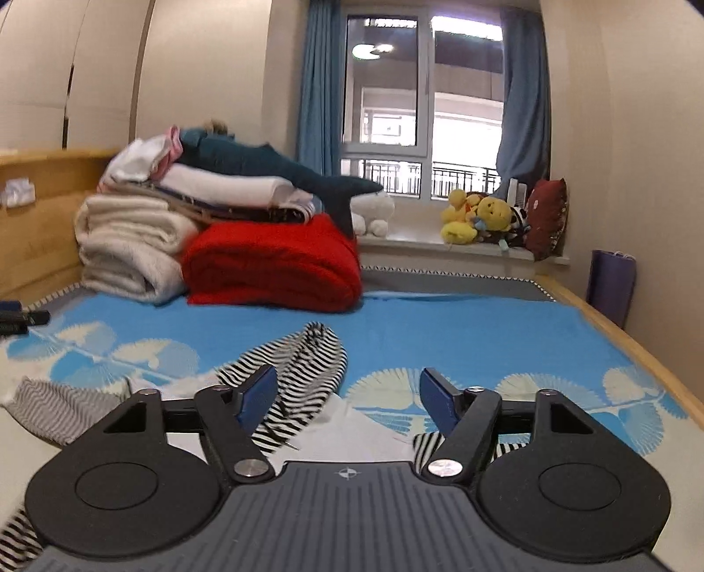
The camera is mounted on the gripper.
### How far is the spot at [493, 523] from where the picture was taken?
4.1 cm.

### Do you think the spot at [412, 196] or the spot at [487, 300] is closer to the camera?
The spot at [487, 300].

### Please identify which of the spot at [401, 389] and the spot at [182, 77] is nearest the camera.
The spot at [401, 389].

### the camera and the spot at [392, 285] more than 200 cm apart? True or false?
False.

### Tell me how far into the scene the spot at [349, 439] sits, measured from the camera.
48.4 cm.

### how far between the spot at [493, 523] and the spot at [349, 439]
48.2 cm.

